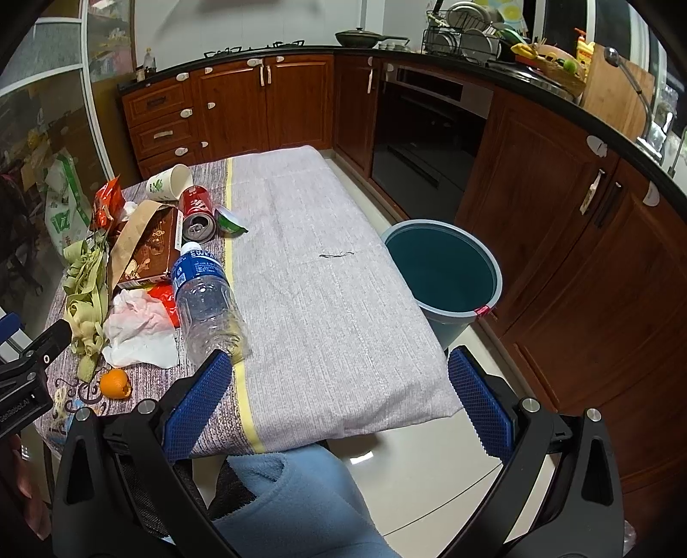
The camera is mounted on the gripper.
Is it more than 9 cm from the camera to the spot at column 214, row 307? Yes
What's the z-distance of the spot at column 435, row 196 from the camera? 85.3 cm
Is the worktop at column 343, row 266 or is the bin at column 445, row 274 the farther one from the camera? The bin
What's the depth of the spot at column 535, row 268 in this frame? 54.2 cm
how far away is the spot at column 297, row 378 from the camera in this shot 23.2 cm
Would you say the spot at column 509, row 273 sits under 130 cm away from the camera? Yes
